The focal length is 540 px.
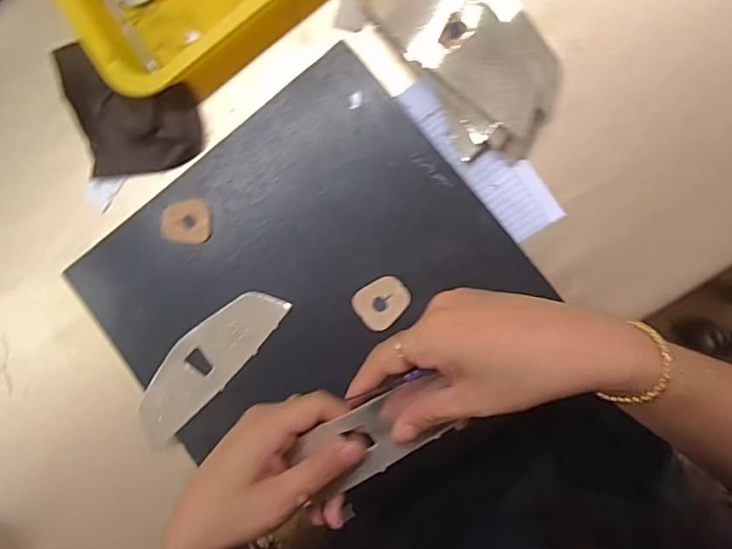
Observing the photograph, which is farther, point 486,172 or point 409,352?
point 486,172

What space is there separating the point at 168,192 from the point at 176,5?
159 millimetres

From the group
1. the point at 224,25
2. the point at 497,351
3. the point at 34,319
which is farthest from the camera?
the point at 34,319

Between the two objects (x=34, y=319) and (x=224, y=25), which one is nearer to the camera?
(x=224, y=25)

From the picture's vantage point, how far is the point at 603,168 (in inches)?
16.52

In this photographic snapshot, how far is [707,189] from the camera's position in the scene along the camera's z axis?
403 millimetres

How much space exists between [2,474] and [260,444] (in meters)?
0.335

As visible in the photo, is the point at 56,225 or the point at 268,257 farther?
the point at 56,225

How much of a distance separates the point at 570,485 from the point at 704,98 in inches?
11.99

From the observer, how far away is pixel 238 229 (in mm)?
418

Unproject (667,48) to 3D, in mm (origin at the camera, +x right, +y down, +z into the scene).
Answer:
(223, -168, 409)

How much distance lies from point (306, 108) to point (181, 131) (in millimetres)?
106

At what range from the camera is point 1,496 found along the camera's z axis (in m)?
0.473

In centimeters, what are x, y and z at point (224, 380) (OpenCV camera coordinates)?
(-11.3, 8.4, 42.1)

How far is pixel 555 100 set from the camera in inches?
16.39

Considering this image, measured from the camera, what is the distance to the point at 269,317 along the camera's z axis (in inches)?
16.40

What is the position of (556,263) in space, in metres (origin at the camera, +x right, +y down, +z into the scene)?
(0.146, -0.008, 0.418)

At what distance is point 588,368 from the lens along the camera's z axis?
26.9 centimetres

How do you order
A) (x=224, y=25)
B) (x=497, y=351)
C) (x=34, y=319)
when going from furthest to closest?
(x=34, y=319) > (x=224, y=25) > (x=497, y=351)

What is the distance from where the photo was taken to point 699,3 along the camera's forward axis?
404mm

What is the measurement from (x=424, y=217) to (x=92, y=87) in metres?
0.296

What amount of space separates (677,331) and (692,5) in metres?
0.795

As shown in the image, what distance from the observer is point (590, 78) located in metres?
0.417
